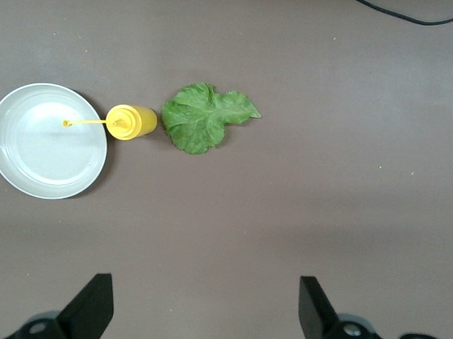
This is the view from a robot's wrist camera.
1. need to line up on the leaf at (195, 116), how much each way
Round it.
Left: 4 centimeters, up: 10 centimeters.
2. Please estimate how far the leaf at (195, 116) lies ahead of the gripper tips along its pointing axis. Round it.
About 40 centimeters.
